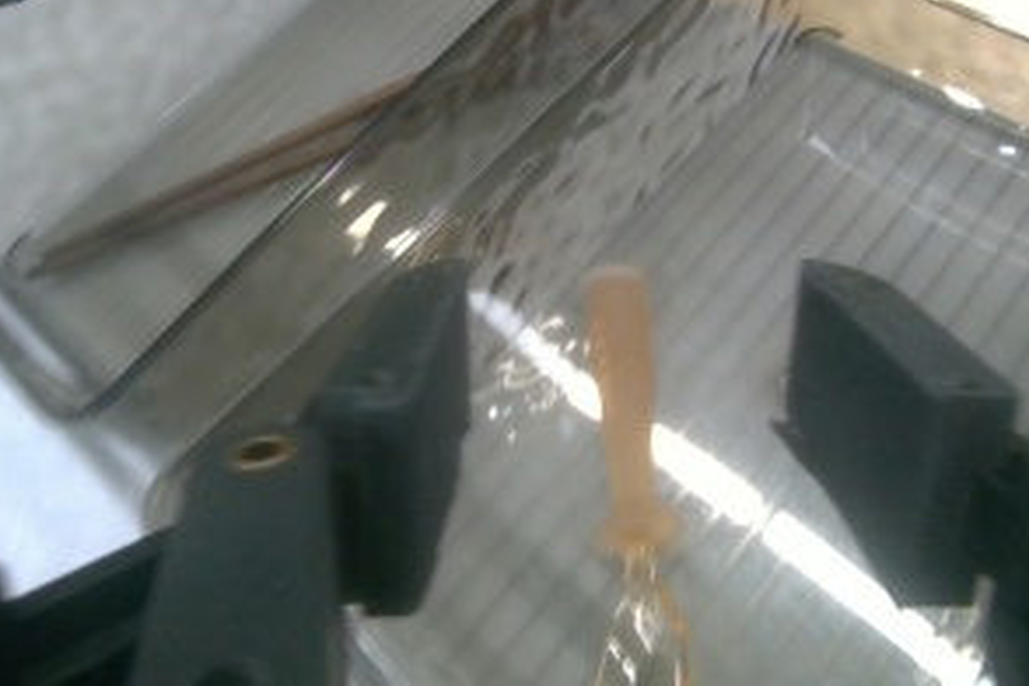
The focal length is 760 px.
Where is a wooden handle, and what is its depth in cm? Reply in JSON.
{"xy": [642, 526], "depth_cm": 20.7}
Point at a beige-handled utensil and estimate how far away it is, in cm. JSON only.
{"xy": [617, 306], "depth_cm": 24.0}
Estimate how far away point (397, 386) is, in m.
0.073
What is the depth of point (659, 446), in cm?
21.7
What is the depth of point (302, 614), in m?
0.050
